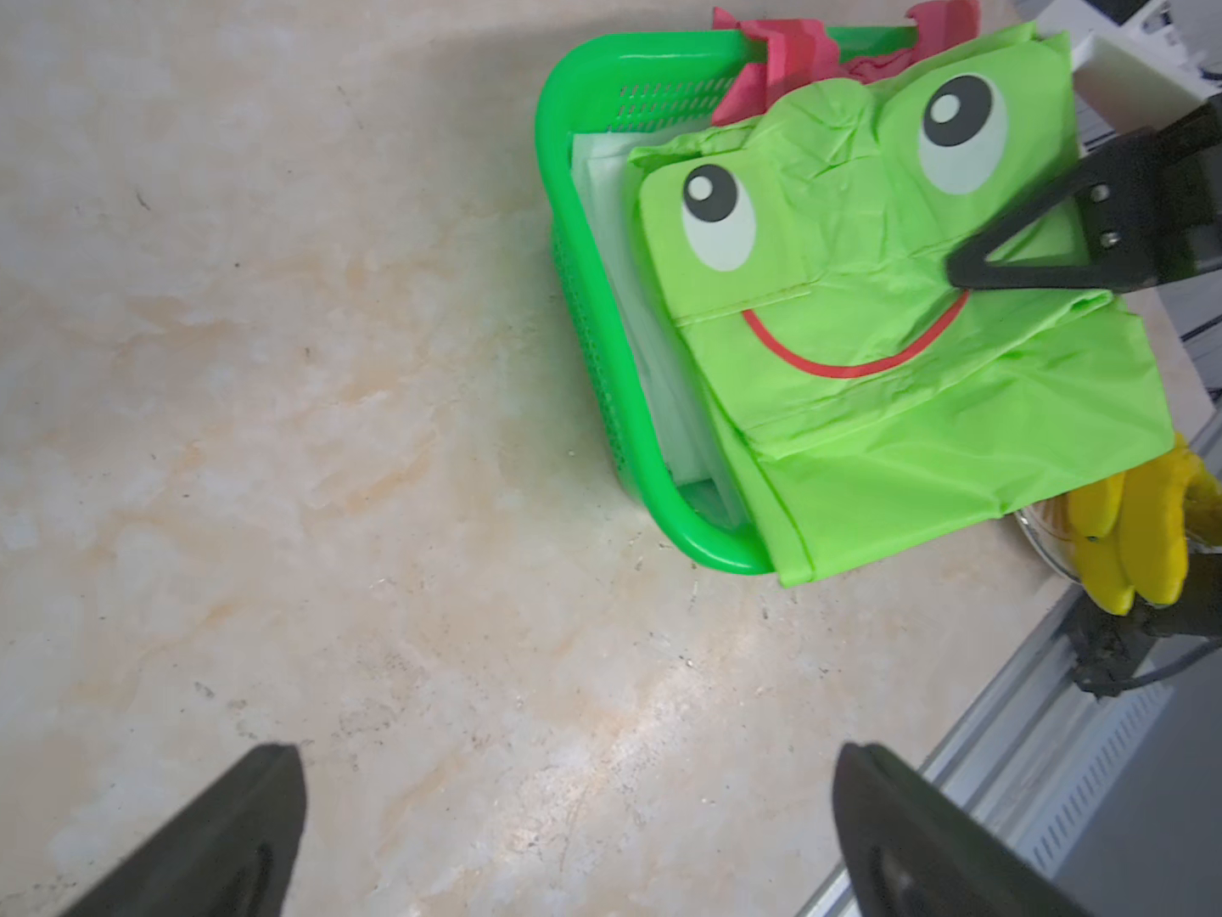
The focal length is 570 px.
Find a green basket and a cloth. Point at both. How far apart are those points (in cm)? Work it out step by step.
Green basket: at (636, 80), depth ≈ 29.5 cm
Cloth: at (914, 405), depth ≈ 28.3 cm
Difference in the image plane ≈ 20.8 cm
Depth difference = 29.5 - 28.3 = 1.2 cm
Distance = sqrt(difference in the image plane^2 + depth difference^2) = sqrt(20.8^2 + 1.2^2) = 20.8 cm
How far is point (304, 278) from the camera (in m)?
0.312
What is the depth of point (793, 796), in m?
0.357
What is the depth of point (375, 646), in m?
0.293
